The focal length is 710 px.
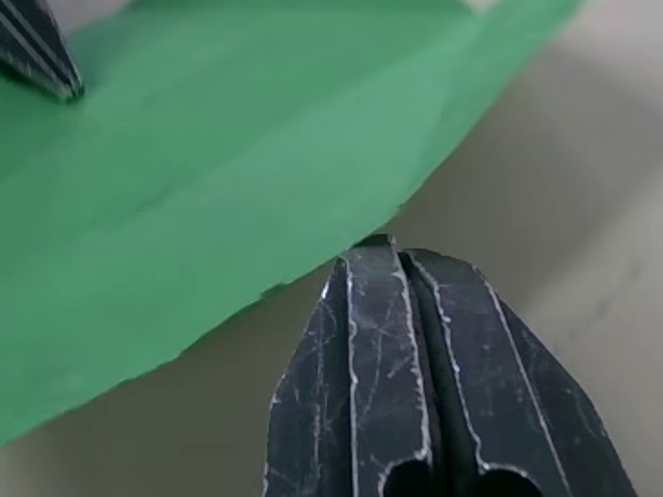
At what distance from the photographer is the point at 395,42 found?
0.173m

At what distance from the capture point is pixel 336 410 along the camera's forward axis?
0.065 m

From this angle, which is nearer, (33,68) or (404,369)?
(404,369)

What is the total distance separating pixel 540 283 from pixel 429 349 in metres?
0.072

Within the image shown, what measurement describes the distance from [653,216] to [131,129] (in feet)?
0.400

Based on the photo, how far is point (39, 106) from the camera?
190mm

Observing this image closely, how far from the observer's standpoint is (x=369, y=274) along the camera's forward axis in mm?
80

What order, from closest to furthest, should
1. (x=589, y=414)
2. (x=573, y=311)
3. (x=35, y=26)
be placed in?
(x=589, y=414), (x=573, y=311), (x=35, y=26)

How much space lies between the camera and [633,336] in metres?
0.128

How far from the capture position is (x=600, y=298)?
13.3 cm

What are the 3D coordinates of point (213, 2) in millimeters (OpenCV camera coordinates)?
(-34, -71, 201)

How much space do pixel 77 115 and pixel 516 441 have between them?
0.511ft

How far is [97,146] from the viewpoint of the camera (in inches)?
6.89

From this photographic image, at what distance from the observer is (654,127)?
6.02 inches

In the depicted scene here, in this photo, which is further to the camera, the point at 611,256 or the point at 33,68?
the point at 33,68

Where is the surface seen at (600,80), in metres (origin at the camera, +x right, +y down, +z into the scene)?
(0.064, -0.040, 0.162)

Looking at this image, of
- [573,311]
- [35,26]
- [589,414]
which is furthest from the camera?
[35,26]

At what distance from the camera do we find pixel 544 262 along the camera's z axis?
0.454ft

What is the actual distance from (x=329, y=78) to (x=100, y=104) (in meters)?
0.063

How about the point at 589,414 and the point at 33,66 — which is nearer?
the point at 589,414

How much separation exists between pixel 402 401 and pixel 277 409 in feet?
0.043

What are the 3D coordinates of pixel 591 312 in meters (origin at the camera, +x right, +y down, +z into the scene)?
(0.048, 0.012, 0.132)
